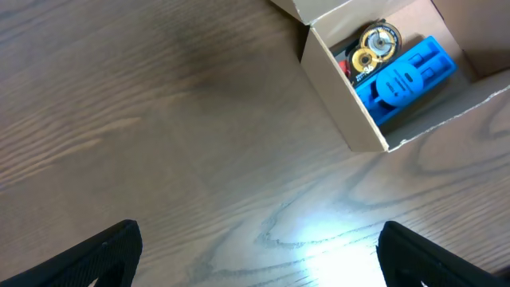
The axial distance from the jaws to the box seen at 345,102 is 18 centimeters.
To line up with the box seen at 345,102, the gripper must shift right.
